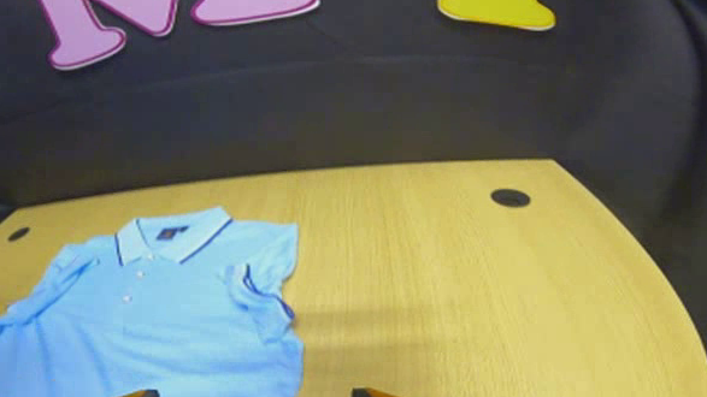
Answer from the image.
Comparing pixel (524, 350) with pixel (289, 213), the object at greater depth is pixel (289, 213).
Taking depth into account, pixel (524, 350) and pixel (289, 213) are 372 mm apart.
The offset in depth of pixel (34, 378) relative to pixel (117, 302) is -119 mm.
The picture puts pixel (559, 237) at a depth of 460 mm.
